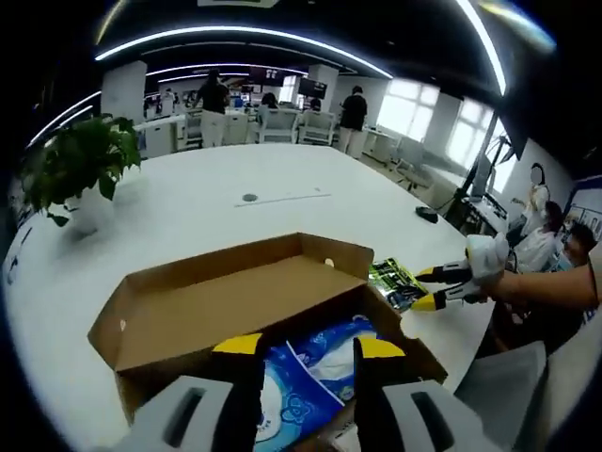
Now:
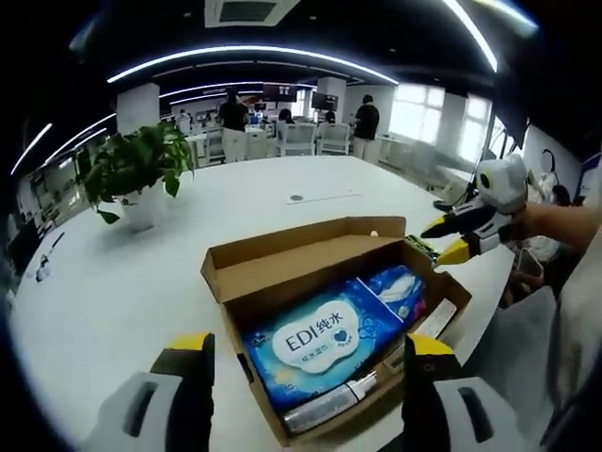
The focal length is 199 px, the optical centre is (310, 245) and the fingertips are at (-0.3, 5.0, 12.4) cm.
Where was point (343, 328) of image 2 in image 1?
[261, 409]
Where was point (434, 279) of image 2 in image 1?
[401, 341]
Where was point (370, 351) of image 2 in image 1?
[293, 438]
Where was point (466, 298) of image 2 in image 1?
[439, 374]
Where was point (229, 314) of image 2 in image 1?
[126, 387]
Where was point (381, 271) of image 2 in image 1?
[327, 327]
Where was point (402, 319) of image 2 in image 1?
[342, 402]
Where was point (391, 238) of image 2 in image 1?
[349, 280]
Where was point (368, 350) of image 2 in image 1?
[291, 437]
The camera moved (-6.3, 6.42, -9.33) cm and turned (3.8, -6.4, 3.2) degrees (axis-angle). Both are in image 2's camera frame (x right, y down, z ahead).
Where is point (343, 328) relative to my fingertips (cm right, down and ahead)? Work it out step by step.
Same point in image 1: (261, 409)
Lens distortion: too large to triangulate
Estimated depth ≈ 22.2 cm
Right of the camera ≈ 4.0 cm
Down from the camera ≈ 9.9 cm
Offset = (right, down, depth) − fingertips = (4.0, 9.9, 22.2) − (-0.3, 5.0, 12.4) = (4.3, 4.9, 9.8) cm
Between the fingers? no
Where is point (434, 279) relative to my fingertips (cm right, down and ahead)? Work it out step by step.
Same point in image 1: (401, 341)
Lens distortion: too large to triangulate
Estimated depth ≈ 26.4 cm
Right of the camera ≈ 19.3 cm
Down from the camera ≈ 5.3 cm
Offset = (right, down, depth) − fingertips = (19.3, 5.3, 26.4) − (-0.3, 5.0, 12.4) = (19.6, 0.3, 14.0) cm
Between the fingers? no
